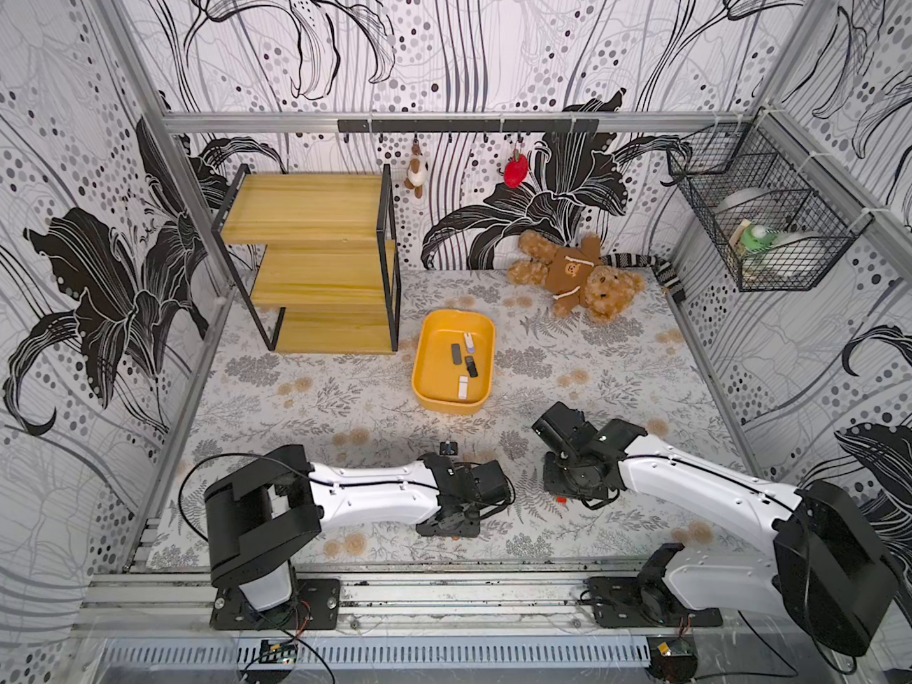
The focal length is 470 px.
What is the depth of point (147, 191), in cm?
92.0
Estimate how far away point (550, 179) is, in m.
1.075
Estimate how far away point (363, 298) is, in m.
0.939
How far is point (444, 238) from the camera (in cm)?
119.8
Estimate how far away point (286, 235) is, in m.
0.808
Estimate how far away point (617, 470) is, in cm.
59.0
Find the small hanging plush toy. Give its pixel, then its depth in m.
(416, 172), 0.957 m
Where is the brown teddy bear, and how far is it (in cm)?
(576, 276), 111.7 cm
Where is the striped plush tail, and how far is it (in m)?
(666, 273), 1.231 m
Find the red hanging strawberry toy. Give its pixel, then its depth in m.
(515, 171), 0.961 m
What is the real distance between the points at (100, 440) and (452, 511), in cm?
63.4
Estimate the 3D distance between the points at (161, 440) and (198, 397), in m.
0.111
